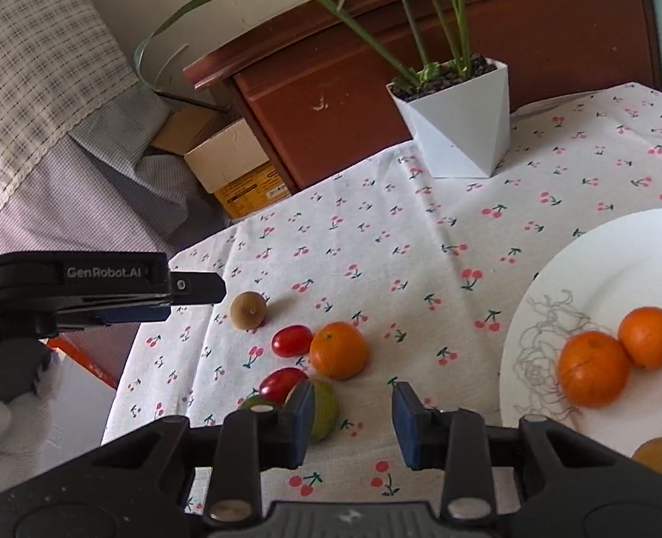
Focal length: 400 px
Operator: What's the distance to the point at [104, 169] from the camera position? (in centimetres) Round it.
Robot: approximately 47 centimetres
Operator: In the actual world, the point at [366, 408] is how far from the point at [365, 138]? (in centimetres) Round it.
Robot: approximately 27 centimetres
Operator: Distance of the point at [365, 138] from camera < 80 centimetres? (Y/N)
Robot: Y
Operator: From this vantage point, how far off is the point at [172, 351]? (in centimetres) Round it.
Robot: approximately 31 centimetres
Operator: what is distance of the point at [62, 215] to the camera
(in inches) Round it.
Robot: approximately 18 inches
